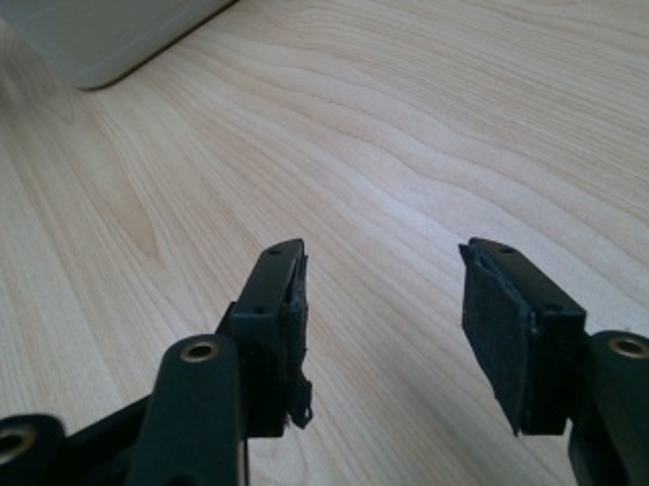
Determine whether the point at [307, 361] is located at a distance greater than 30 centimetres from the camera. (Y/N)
N
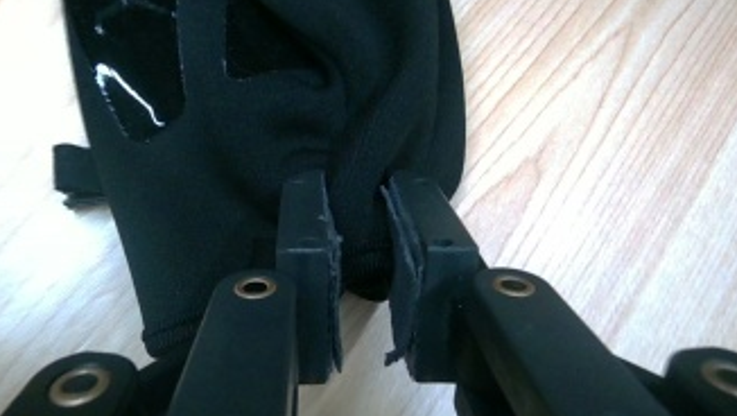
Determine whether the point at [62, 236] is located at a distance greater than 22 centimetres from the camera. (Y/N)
N
